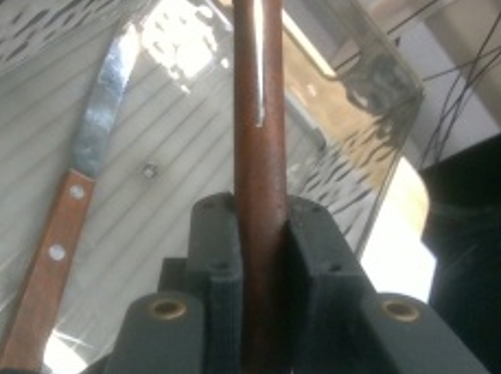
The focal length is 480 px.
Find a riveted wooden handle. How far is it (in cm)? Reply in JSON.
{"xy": [18, 355], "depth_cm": 16.6}
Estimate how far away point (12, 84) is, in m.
0.206
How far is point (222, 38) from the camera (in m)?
0.298
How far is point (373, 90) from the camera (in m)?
0.289
